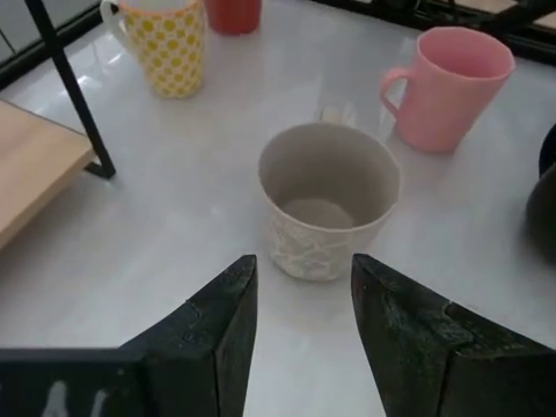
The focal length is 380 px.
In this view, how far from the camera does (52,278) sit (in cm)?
29.9

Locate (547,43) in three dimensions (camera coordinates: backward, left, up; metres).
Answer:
(-0.532, -0.380, 0.233)

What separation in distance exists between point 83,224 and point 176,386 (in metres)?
0.332

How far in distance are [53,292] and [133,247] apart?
2.73 inches

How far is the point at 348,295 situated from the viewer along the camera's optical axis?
0.998ft

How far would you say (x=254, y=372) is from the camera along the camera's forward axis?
0.870 ft

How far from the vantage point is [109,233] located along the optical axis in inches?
12.91

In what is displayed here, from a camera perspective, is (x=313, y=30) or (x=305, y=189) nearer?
(x=305, y=189)

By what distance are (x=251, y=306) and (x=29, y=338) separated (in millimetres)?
262

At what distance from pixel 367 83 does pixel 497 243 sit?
248 mm

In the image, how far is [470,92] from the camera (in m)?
0.337

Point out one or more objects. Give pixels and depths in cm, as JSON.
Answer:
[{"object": "grey mug", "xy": [327, 209], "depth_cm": 34.3}]

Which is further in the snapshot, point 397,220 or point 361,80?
point 361,80

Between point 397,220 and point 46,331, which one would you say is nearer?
point 46,331

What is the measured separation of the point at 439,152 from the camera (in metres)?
0.407

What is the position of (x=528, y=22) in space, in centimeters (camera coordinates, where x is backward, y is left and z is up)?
(-51.0, -33.9, 25.2)

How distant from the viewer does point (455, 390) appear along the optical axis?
0.058 m

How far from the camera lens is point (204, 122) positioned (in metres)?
0.419
